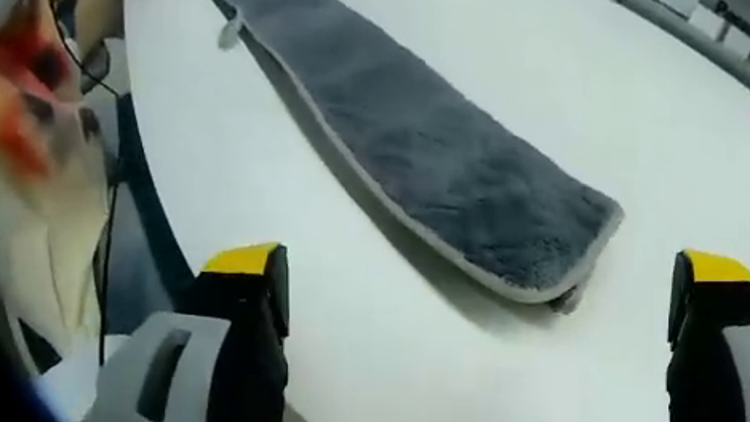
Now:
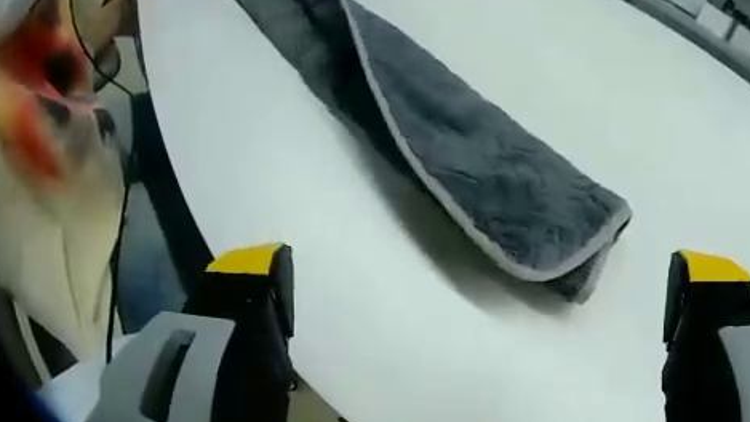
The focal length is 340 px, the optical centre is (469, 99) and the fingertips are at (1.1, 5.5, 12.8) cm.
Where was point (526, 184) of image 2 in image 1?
[514, 190]
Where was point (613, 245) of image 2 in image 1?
[603, 249]
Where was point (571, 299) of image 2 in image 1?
[558, 309]
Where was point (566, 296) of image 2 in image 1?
[556, 304]
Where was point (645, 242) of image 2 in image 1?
[644, 245]
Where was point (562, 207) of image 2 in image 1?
[552, 211]
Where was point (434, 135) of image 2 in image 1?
[416, 138]
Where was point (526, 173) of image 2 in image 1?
[514, 178]
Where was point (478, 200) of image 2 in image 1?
[465, 205]
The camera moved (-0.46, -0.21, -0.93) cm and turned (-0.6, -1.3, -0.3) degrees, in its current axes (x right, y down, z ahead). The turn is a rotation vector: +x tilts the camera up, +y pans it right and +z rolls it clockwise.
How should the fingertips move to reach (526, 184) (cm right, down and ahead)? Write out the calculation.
Same point in image 1: (514, 190)
Lens distortion: small
With the camera's turn undone = (514, 190) rotated by (0.6, 1.3, 0.3) degrees = (521, 187)
Parallax in x = 521 - 526 = -5 px, too small to triangulate
Depth by eye ≈ 20.8 cm
Right of the camera ≈ 3.6 cm
Down from the camera ≈ 5.4 cm
From the fingertips = (right, down, depth) - fingertips = (3.6, 5.4, 20.8) - (1.1, 5.5, 12.8) = (2.5, -0.1, 8.0) cm
Would the fingertips close on that exact spot? no
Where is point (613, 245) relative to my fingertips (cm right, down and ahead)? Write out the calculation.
Same point in image 1: (603, 249)
Lens distortion: too large to triangulate
Depth by eye ≈ 20.9 cm
Right of the camera ≈ 10.2 cm
Down from the camera ≈ 10.3 cm
From the fingertips = (right, down, depth) - fingertips = (10.2, 10.3, 20.9) - (1.1, 5.5, 12.8) = (9.1, 4.8, 8.1) cm
Would the fingertips close on that exact spot? no
